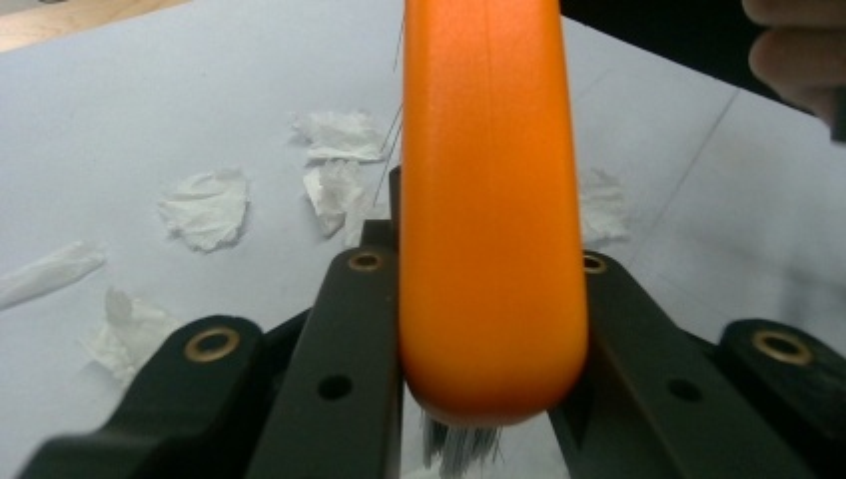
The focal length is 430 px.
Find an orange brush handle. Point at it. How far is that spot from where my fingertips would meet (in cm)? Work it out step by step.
Where the fingertips would meet: at (442, 220), depth ≈ 10.8 cm
Orange brush handle: at (491, 274), depth ≈ 6.6 cm
Forward = object depth − fingertip depth = 6.6 − 10.8 = -4.2 cm
Right of the fingertips ≈ 0.6 cm
Down from the fingertips ≈ 1.0 cm
Distance = √(forward² + right² + down²) = √((-4.2)² + 0.6² + 1.0²) = 4.4 cm
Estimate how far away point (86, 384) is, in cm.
16.4
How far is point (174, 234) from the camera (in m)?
0.21
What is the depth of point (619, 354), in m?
0.06
